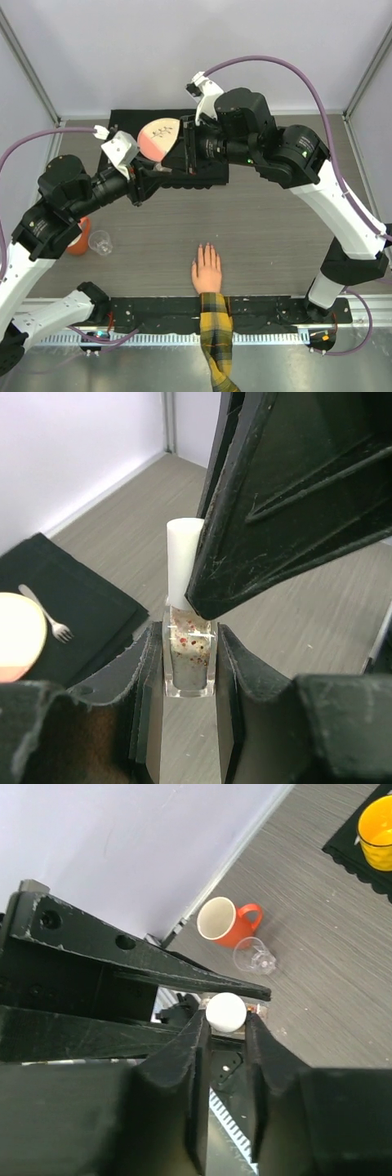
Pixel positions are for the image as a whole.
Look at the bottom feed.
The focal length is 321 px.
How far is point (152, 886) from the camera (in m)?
0.720
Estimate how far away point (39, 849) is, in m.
0.540
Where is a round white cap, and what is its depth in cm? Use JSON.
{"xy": [225, 1012], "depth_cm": 12.7}
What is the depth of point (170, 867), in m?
0.714
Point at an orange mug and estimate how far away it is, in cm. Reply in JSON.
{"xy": [223, 919], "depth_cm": 61.4}
